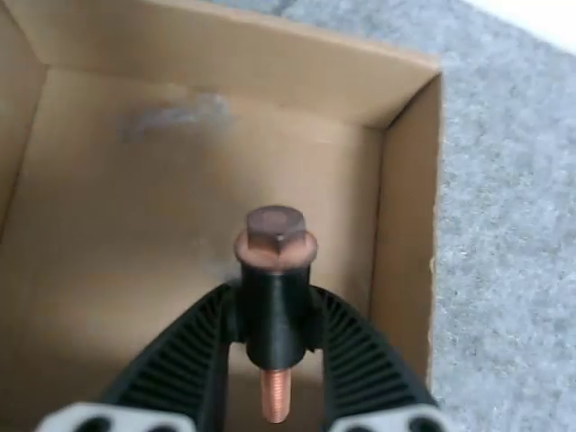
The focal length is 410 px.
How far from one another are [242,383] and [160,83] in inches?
5.31

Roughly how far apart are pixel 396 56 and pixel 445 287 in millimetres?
108

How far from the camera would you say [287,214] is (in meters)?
0.108

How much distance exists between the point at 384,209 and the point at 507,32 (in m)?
0.133

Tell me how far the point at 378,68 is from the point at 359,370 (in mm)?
112

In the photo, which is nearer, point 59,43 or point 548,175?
point 59,43

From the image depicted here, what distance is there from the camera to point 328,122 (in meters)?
0.196

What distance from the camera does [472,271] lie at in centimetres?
19.6

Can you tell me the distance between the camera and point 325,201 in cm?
19.0

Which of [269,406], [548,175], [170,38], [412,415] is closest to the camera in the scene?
[412,415]

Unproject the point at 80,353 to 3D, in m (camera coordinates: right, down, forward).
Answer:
(-0.082, 0.054, 0.163)

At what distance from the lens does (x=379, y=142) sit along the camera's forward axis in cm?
19.9

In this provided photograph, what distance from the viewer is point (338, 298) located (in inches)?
4.59

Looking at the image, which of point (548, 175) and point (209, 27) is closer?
point (209, 27)

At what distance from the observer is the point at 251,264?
4.12 inches

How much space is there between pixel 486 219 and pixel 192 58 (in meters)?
0.157

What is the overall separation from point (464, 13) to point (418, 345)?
186 millimetres

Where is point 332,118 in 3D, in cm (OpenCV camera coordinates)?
(2.1, -4.6, 19.3)

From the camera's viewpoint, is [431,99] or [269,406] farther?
[431,99]

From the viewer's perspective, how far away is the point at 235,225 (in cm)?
18.2

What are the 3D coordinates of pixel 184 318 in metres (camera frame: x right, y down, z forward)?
(-0.027, 0.026, 0.105)

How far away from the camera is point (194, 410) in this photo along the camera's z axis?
0.252 feet

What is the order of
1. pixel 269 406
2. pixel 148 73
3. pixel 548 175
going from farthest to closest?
pixel 548 175
pixel 148 73
pixel 269 406
